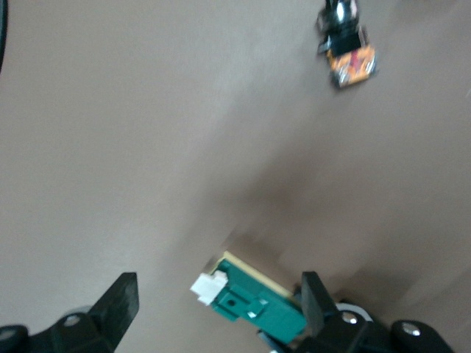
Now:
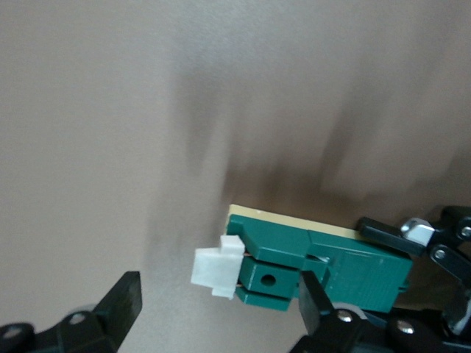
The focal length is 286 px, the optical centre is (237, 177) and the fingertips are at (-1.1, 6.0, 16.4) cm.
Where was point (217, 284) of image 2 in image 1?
[203, 295]
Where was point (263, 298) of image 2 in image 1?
[224, 311]
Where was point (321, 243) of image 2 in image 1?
[266, 293]
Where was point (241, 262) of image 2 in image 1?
[221, 288]
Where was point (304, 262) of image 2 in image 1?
[253, 300]
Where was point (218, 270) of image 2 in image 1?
[208, 288]
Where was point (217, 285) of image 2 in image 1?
[203, 295]
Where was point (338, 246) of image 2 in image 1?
[274, 298]
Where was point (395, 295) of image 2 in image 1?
[293, 336]
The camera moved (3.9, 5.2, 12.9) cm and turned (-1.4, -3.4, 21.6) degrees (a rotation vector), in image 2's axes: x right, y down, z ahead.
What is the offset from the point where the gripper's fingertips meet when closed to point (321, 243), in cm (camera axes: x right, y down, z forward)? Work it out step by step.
Same point in image 1: (266, 293)
Lens distortion: small, but the parallax is too slight for a reliable depth
Estimated depth ~ 16.3 cm
Right of the camera = (x - centre x) * depth / focal length = (321 - 237) * 16.3 / 286 = 4.8 cm
Down from the camera = (y - centre y) * depth / focal length = (243 - 177) * 16.3 / 286 = 3.8 cm
Offset = (right, down, depth) - fingertips = (4.8, 3.8, 16.3) - (-1.1, 6.0, 16.4) = (5.9, -2.2, -0.1) cm
Between the fingers? no
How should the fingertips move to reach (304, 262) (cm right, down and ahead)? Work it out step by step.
Same point in image 1: (253, 300)
Lens distortion: small, but the parallax is too slight for a reliable depth
Estimated depth ~ 15.3 cm
Right of the camera = (x - centre x) * depth / focal length = (304 - 237) * 15.3 / 286 = 3.6 cm
Down from the camera = (y - centre y) * depth / focal length = (262 - 177) * 15.3 / 286 = 4.5 cm
Offset = (right, down, depth) - fingertips = (3.6, 4.5, 15.3) - (-1.1, 6.0, 16.4) = (4.7, -1.5, -1.1) cm
Between the fingers? maybe
